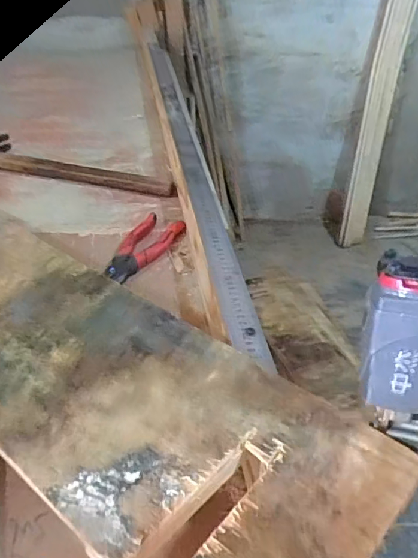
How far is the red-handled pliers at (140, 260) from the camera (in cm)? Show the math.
Edges: (114, 281), (183, 220)
Real size parallel to the image plane ≈ 12.9 cm
Size in pixels = sqrt((183 - 114)^2 + (281 - 220)^2) = 92 px
Focal length ≈ 480 px
Distance from the camera = focal length * real size / size in pixels = 480 * 12.9 / 92 = 67.3 cm
